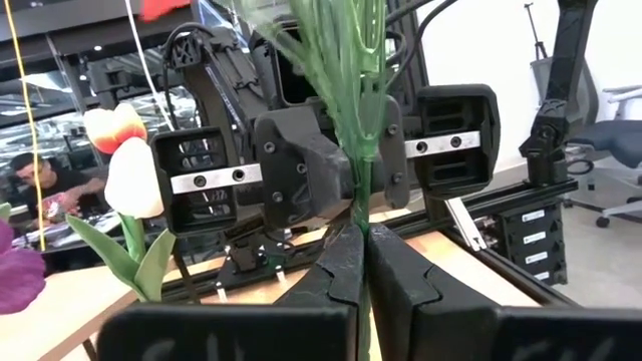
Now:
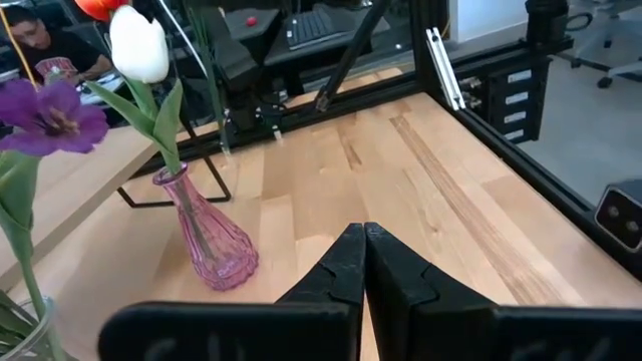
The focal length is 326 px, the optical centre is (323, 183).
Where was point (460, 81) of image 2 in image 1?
[474, 220]
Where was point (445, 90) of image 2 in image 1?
[462, 229]
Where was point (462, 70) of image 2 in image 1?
[473, 209]
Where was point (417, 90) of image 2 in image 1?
[430, 229]
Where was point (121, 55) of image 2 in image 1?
[116, 186]
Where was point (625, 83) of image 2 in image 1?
[622, 223]
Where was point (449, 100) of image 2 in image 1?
[468, 240]
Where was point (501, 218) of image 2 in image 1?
out of view
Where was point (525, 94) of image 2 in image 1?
[542, 234]
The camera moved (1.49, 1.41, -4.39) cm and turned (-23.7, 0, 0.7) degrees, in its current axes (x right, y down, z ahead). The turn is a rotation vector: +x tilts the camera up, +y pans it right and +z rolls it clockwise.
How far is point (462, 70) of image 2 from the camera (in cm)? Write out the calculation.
Same point in image 1: (473, 209)
Lens distortion: small
Corrected for the turn = (473, 209) rotated by (23.7, 0, -0.7) degrees = (481, 68)
Disparity in x = 481 - 462 = 19 px
Pixels from centre = 481 - 323 = 158 px
Depth = (focal length × move right - pixels from centre × move ahead) / disparity = (326 × 1.49 - 158 × (-4.39)) / 19 = (485.74 - (-693.62)) / 19 = 1179.36 / 19 = 62.1 cm
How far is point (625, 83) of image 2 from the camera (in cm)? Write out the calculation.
Same point in image 1: (622, 223)
Lens distortion: small
Corrected for the turn = (622, 223) rotated by (23.7, 0, -0.7) degrees = (633, 81)
Disparity in x = 633 - 625 = 8 px, too small to triangulate
Depth by eye ≈ 190.5 cm
